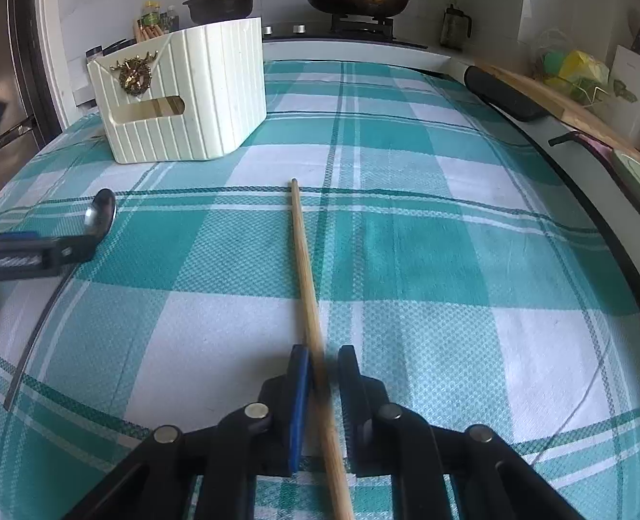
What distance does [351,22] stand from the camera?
65.5 cm

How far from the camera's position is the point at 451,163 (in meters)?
0.248

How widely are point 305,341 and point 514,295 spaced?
0.124 m

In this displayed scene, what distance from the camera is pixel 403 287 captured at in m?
0.152

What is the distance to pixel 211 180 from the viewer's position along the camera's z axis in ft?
0.734

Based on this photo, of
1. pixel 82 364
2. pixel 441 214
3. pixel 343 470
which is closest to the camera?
pixel 343 470

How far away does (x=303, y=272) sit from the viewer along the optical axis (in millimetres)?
155

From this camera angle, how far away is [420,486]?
47 mm

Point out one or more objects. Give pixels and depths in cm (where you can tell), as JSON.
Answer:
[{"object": "pot", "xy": [220, 3]}, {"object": "cutting board", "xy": [548, 96]}, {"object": "wooden chopstick", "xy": [306, 269], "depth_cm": 15.6}]

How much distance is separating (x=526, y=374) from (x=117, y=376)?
0.204m

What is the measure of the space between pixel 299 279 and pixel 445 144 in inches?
9.08

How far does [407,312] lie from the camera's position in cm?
14.1

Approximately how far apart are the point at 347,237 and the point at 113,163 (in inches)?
11.20

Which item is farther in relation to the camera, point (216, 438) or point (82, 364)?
point (82, 364)

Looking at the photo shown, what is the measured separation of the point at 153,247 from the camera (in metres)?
0.172

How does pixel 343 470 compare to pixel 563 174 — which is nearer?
pixel 343 470

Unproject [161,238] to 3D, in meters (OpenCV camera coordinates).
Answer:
(-0.106, -0.016, 0.178)

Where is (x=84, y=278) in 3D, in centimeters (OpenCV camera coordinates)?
(-15.9, 1.0, 15.3)
